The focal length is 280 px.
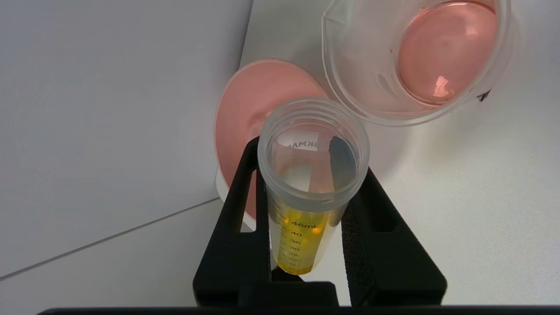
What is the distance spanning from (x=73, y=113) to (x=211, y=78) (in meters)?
0.14

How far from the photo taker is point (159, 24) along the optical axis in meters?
0.26

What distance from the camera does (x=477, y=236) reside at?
218mm

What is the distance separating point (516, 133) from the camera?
0.19 m

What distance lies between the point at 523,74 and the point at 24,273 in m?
0.46

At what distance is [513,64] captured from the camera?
0.603ft

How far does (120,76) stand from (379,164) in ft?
0.82

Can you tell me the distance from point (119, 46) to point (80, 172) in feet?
0.42

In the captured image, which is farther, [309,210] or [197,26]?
[197,26]

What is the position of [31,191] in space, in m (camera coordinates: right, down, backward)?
(-0.221, 0.032, -0.251)

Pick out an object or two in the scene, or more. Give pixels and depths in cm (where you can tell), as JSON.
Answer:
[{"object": "beaker", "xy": [415, 57]}, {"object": "pink bowl", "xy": [245, 110], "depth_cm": 29.2}]

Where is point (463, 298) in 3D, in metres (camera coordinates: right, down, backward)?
(0.156, 0.120, -0.234)

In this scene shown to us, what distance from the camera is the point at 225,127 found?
29.0 centimetres

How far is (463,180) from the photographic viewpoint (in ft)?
0.71

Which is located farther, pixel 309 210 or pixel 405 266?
pixel 309 210

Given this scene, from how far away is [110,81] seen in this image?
0.25m

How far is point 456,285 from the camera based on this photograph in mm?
236

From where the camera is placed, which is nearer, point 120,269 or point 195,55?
point 195,55
